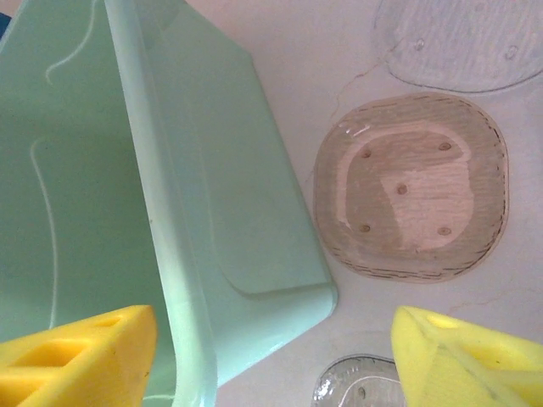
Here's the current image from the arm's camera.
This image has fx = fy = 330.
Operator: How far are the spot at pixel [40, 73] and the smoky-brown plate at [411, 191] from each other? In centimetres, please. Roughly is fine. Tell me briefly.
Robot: approx 38 centimetres
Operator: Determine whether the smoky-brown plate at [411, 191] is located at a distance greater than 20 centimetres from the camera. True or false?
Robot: true
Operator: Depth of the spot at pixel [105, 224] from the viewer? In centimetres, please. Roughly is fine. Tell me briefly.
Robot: Depth: 38 centimetres.
